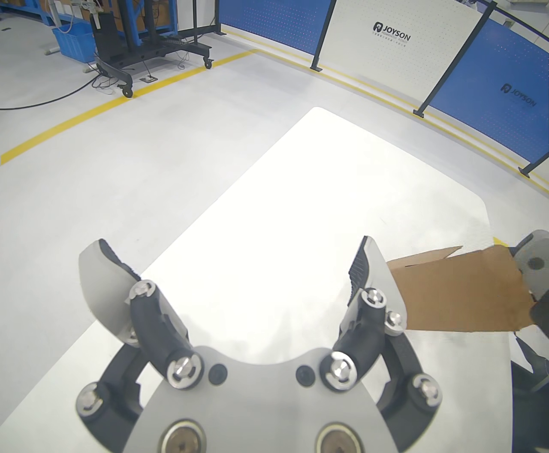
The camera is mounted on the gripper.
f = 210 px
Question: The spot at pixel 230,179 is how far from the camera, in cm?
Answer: about 125.5 cm

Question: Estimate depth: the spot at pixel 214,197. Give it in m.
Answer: about 1.165 m

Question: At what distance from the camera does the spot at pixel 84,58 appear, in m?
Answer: about 1.717 m

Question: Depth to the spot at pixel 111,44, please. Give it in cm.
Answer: about 144.2 cm

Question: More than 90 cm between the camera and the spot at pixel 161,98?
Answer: yes

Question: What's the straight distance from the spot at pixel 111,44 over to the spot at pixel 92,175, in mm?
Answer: about 1200 mm

